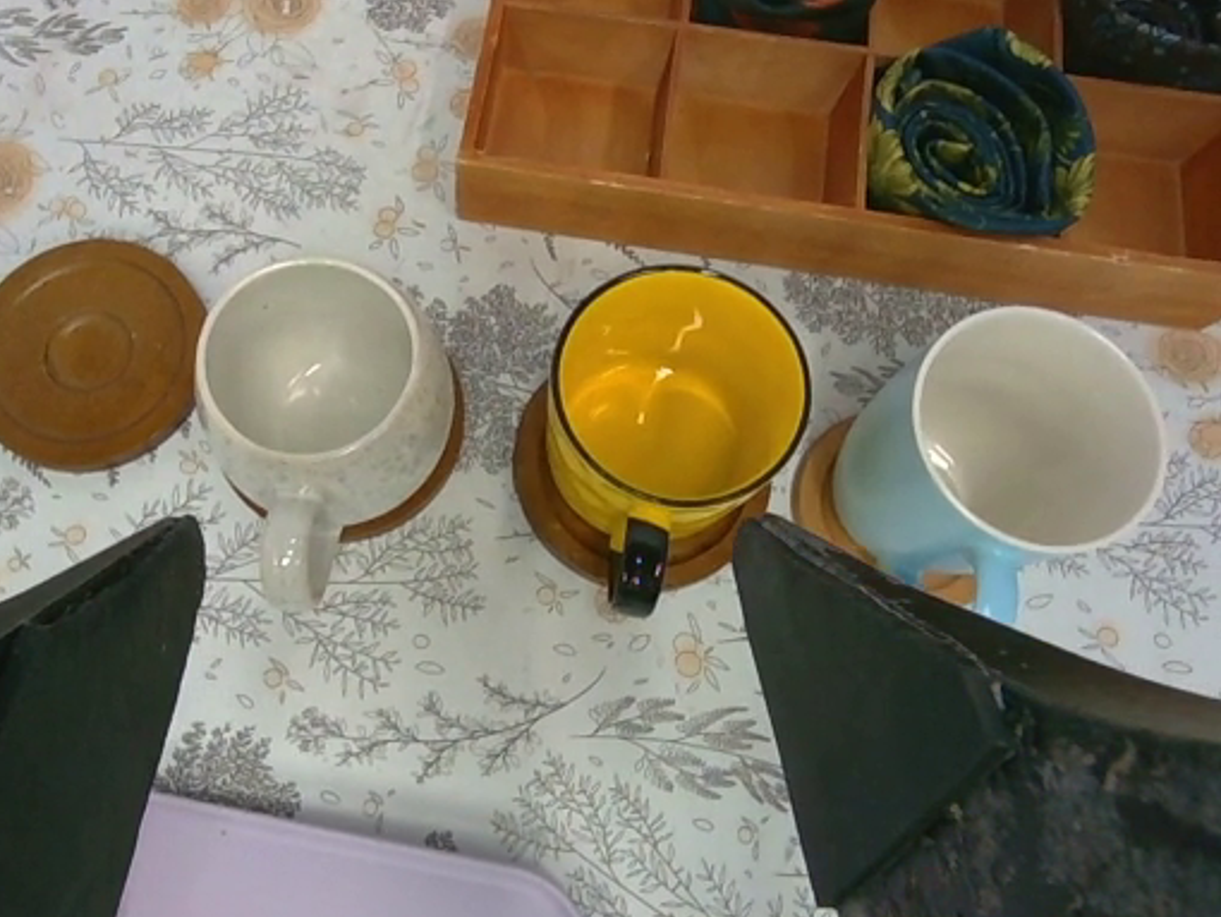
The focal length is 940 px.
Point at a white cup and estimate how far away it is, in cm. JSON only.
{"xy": [317, 377], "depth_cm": 40.2}
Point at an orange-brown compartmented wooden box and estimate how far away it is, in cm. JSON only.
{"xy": [824, 65], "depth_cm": 42.6}
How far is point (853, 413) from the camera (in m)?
0.41
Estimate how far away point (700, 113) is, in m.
0.46
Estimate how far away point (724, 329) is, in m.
0.35
